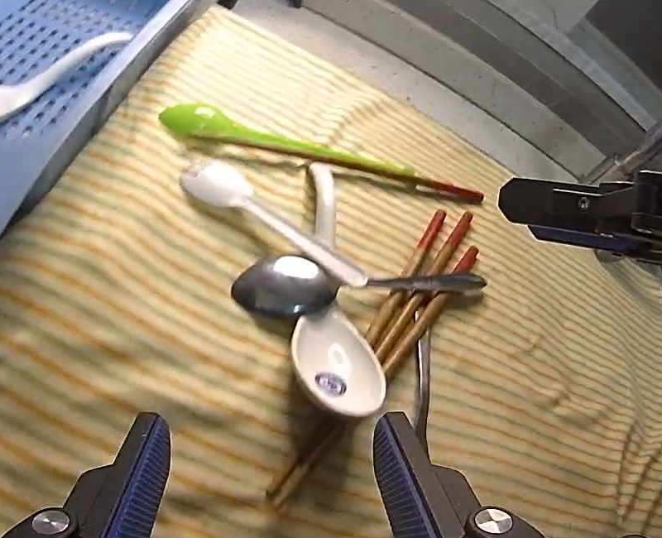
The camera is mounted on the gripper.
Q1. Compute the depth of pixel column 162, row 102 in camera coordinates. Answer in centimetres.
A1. Roughly 27.4 centimetres

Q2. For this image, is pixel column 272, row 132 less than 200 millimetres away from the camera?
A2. No

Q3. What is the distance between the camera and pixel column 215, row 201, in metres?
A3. Roughly 0.253 metres

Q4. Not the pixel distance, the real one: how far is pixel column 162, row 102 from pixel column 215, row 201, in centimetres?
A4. Roughly 7.7 centimetres

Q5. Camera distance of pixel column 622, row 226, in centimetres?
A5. Roughly 16.6 centimetres

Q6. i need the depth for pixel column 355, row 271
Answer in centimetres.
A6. Roughly 25.4 centimetres

